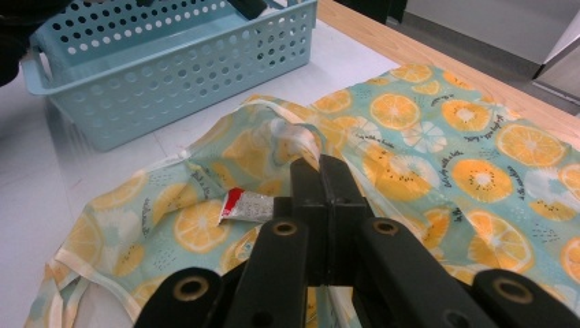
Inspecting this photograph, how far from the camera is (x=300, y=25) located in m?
0.332

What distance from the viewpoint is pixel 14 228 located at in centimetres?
25.0

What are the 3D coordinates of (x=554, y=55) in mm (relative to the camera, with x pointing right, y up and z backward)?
(1171, 478, -1306)

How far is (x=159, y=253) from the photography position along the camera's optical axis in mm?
227

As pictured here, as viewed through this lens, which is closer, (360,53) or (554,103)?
(360,53)

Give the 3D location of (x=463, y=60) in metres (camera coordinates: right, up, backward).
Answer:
(0.869, 0.515, -1.479)

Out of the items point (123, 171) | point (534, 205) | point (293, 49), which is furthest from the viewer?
point (293, 49)

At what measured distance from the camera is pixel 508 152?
0.273 meters

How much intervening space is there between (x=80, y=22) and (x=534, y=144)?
53.1 centimetres

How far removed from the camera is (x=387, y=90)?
332 millimetres

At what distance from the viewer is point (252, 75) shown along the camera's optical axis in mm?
342

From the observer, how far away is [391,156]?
0.906 ft

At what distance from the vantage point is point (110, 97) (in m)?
0.263

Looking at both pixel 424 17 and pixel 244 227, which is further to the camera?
pixel 424 17

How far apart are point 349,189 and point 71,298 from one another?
0.739 ft

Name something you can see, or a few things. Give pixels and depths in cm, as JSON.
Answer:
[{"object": "orange-print bag", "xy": [438, 135], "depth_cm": 29.2}]

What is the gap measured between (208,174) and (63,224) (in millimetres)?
133

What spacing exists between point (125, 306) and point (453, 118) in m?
0.327
